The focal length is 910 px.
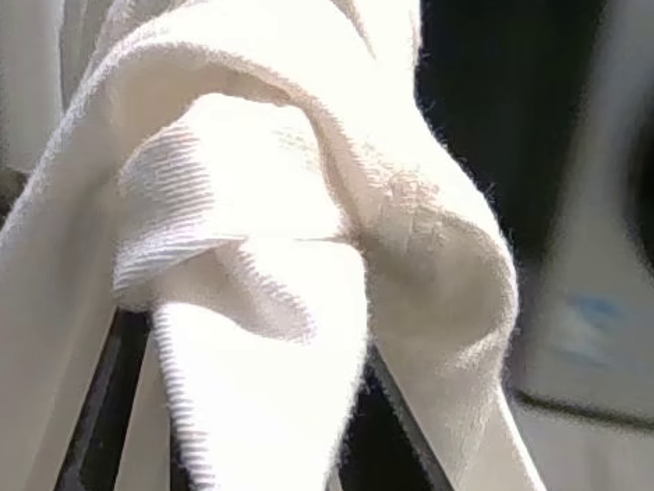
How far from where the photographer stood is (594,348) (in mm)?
1475

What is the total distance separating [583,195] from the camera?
137.5cm

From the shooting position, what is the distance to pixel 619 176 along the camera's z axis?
53.70 inches

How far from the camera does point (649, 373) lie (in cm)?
148.3

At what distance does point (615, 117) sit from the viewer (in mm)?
1336

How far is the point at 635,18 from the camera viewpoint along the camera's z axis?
1286 mm

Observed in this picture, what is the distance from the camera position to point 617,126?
134.1 cm

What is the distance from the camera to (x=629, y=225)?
138.6 cm
